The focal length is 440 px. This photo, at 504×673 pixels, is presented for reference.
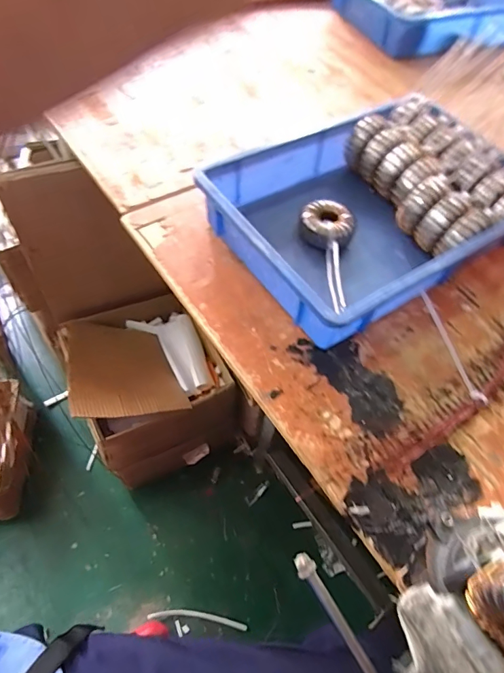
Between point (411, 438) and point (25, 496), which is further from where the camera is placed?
point (25, 496)

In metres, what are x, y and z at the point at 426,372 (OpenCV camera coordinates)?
(0.211, 0.045, 0.530)

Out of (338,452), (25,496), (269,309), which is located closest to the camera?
(338,452)

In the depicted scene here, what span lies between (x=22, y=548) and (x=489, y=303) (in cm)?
112.8

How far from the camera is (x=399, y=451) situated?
46.3 centimetres

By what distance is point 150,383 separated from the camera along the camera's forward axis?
3.230 ft

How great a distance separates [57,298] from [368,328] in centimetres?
76.9

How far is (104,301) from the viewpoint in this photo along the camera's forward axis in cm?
108.0

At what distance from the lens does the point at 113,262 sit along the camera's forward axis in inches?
40.96

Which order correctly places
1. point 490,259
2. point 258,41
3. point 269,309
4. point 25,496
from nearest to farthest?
point 269,309
point 490,259
point 258,41
point 25,496

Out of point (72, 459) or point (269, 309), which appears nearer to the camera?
point (269, 309)

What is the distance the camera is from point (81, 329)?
1037 millimetres

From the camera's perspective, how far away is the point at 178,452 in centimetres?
109.3

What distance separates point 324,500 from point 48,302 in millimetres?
817

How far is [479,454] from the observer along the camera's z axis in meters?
0.476

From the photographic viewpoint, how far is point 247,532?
3.656 ft

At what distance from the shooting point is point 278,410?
1.621 feet

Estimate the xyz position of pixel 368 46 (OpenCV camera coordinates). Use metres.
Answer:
(0.246, -0.604, 0.978)

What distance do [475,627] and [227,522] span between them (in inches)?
36.65

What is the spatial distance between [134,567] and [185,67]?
1077 mm

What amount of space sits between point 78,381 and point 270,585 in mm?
662

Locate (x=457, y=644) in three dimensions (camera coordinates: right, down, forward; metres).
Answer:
(0.132, 0.198, 0.267)

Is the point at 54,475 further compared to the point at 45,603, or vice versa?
the point at 54,475
